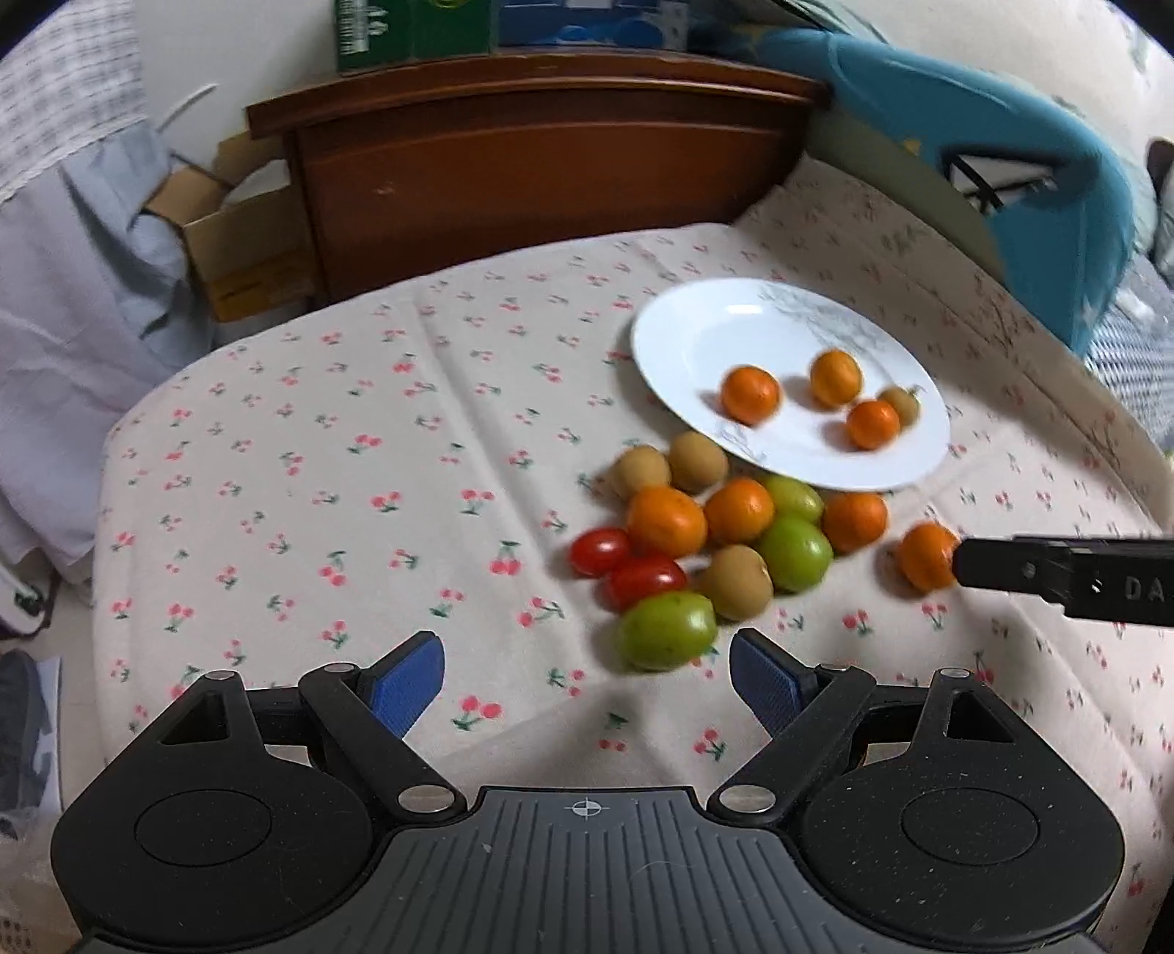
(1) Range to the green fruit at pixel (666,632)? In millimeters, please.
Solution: 186
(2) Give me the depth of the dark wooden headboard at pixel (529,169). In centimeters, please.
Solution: 38.0
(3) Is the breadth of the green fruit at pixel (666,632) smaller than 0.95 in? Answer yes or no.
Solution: no
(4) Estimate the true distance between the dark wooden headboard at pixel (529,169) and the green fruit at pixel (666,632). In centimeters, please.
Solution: 37.6
